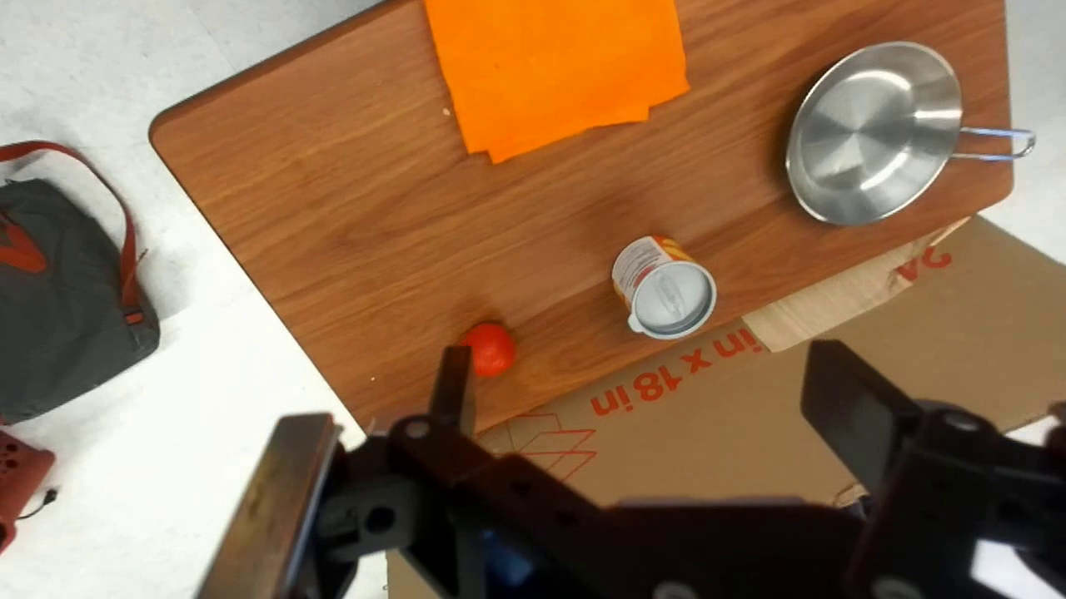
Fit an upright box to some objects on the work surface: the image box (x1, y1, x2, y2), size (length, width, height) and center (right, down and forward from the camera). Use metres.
tin can: [612, 235, 717, 339]; [0.069, 0.067, 0.059]; [0.098, -0.013, 0.483] m
stainless steel pan: [786, 42, 1036, 225]; [0.173, 0.132, 0.015]; [0.282, -0.137, 0.479] m

